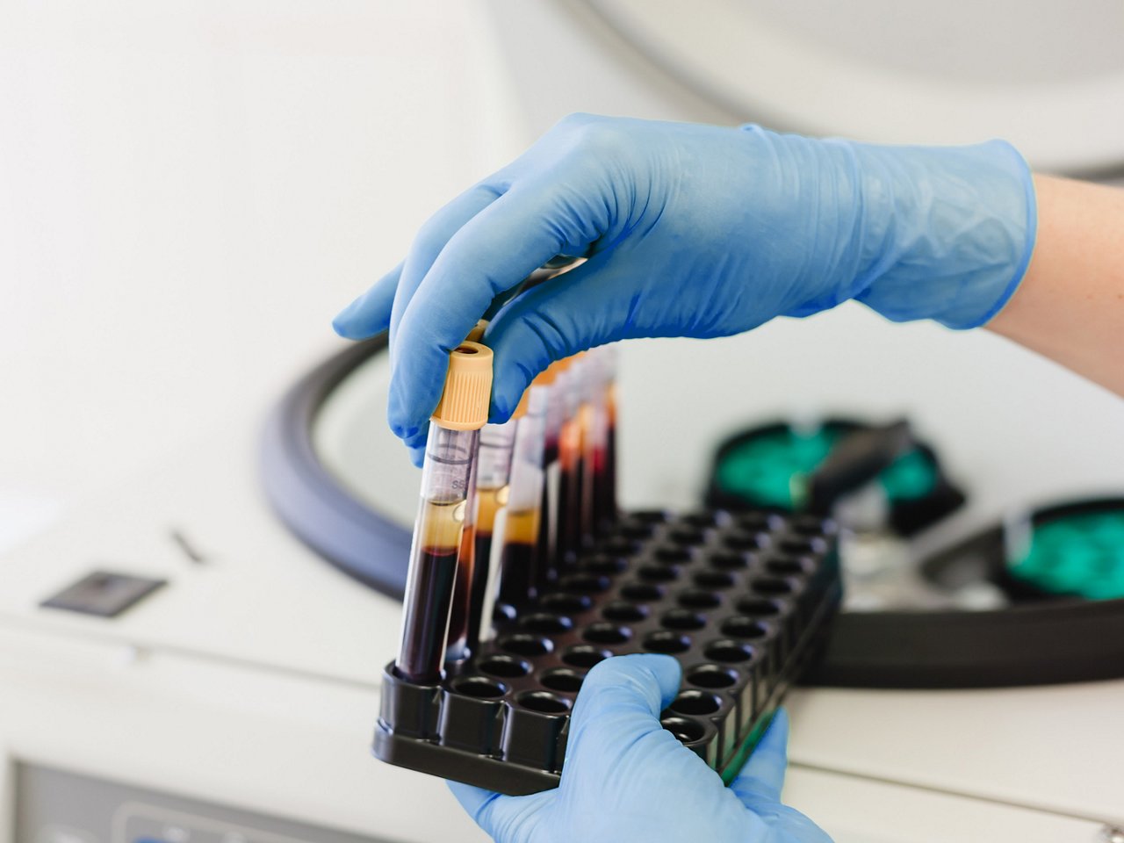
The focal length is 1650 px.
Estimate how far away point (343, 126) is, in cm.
103.6
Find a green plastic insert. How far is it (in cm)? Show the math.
Position in the image: (801, 458)
Edges: (717, 468), (935, 472)
Apparent size = sqrt((935 - 717)^2 + (472 - 468)^2) = 218 px
Physical size ≈ 10.8 cm
Depth = focal length * physical size / apparent size = 1650 * 10.8 / 218 = 81.7 cm
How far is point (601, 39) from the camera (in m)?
0.684
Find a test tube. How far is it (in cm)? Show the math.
Position in the image: (443, 514)
Edges: (416, 679), (470, 342)
Apparent size = sqrt((470 - 416)^2 + (679 - 342)^2) = 341 px
Physical size ≈ 9.7 cm
Depth = focal length * physical size / apparent size = 1650 * 9.7 / 341 = 46.9 cm
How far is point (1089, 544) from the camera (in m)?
0.738
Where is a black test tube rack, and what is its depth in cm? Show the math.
Position in the image: (623, 608)
Edges: (377, 753), (835, 561)
Apparent size = sqrt((835 - 377)^2 + (753 - 561)^2) = 497 px
Physical size ≈ 15.1 cm
Depth = focal length * physical size / apparent size = 1650 * 15.1 / 497 = 50.1 cm
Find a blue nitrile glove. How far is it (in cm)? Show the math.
Position in the image: (695, 244)
Edges: (335, 323), (1032, 199)
Apparent size = sqrt((1032 - 335)^2 + (323 - 199)^2) = 708 px
Physical size ≈ 22.1 cm
Depth = focal length * physical size / apparent size = 1650 * 22.1 / 708 = 51.5 cm
